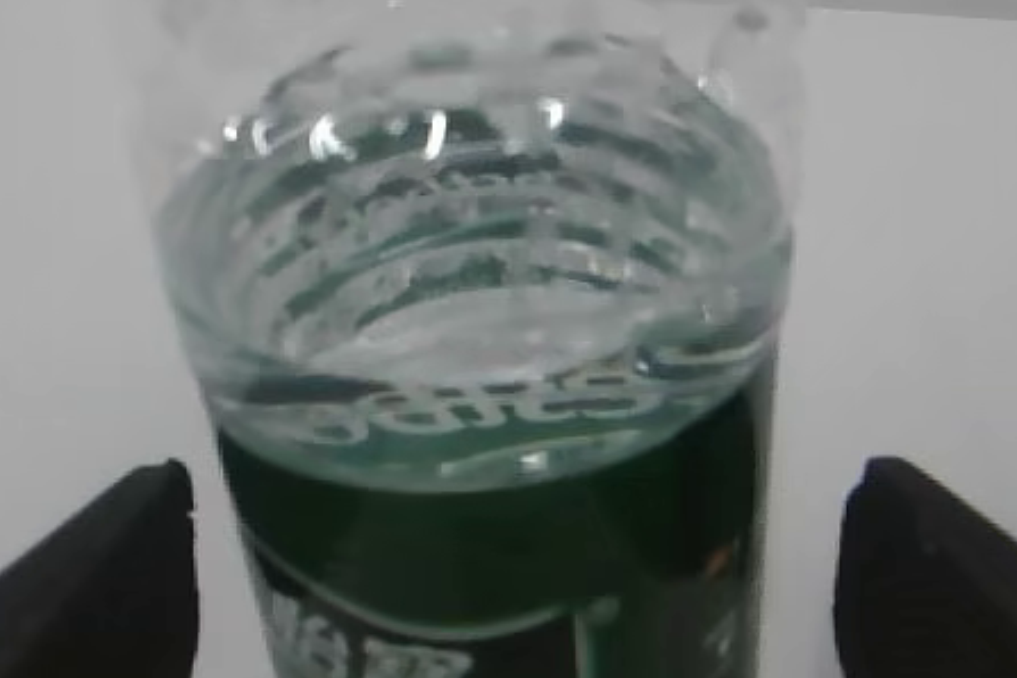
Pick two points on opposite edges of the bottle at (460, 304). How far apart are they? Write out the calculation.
True size ≈ 13.3 cm
Edge pixels: (174, 304), (783, 304)
Size in the image = 783 − 174 = 609 px
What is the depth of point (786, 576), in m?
0.181
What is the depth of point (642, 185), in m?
0.281
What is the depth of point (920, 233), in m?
0.259
